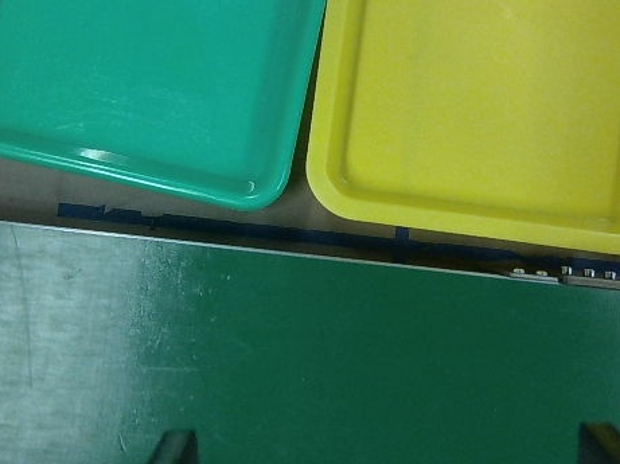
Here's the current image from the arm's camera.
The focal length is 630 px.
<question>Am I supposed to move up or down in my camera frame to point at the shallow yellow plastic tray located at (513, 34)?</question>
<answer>up</answer>
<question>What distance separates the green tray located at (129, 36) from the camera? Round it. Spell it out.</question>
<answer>forty-five centimetres</answer>
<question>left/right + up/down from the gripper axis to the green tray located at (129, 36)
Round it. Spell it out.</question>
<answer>sixteen centimetres to the left, fifteen centimetres up</answer>
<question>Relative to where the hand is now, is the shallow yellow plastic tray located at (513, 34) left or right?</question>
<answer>right</answer>
